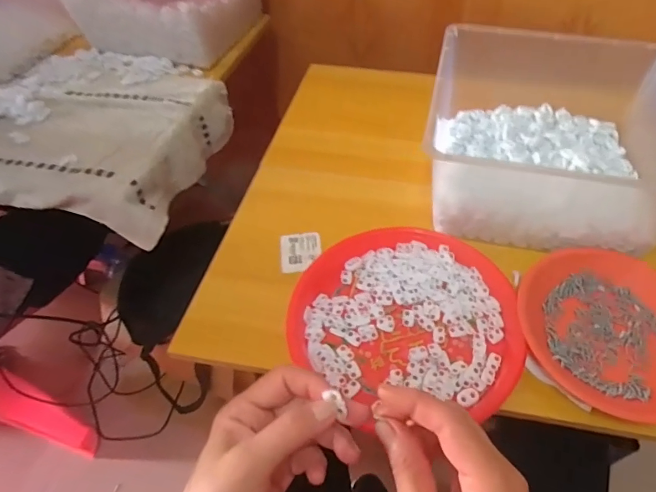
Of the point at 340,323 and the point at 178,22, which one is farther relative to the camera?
the point at 178,22

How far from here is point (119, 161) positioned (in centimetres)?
65.6

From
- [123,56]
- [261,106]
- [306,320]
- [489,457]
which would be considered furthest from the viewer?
[261,106]

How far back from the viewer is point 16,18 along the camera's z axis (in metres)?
0.77

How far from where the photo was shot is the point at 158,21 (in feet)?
2.51

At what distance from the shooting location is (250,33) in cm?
89.6

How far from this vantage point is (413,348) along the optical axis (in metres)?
0.45

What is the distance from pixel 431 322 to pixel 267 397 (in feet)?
0.78

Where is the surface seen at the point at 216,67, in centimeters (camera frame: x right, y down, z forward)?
(-19.3, -31.5, 80.5)

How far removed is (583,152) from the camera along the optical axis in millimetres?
555

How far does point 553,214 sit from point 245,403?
0.42 meters

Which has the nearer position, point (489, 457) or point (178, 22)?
point (489, 457)

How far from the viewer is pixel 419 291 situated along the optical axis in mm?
489

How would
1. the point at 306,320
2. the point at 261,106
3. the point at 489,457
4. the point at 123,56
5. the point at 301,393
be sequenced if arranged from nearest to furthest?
the point at 489,457, the point at 301,393, the point at 306,320, the point at 123,56, the point at 261,106

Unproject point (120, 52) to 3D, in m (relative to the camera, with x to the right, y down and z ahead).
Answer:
(-0.361, -0.340, 0.819)

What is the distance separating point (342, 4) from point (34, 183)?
648mm

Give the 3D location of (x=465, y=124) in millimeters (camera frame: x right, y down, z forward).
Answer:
(199, -174, 619)

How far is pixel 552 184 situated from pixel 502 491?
42.0 centimetres

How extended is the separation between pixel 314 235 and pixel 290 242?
0.03m

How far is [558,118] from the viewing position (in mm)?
615

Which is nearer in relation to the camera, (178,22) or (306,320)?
(306,320)

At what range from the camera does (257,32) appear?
92.3 centimetres

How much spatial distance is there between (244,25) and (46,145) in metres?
0.41
